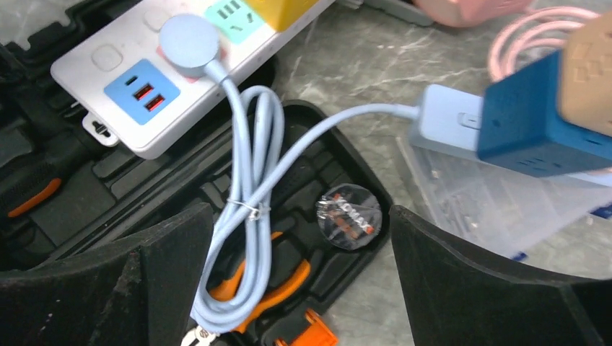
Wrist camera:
Question: I'm curious how wide the socket at (143, 91) is.
Answer: 3.3 cm

Question: Given the plug at (585, 86) and the socket at (143, 91), return the one closer to the camera.
Answer: the plug

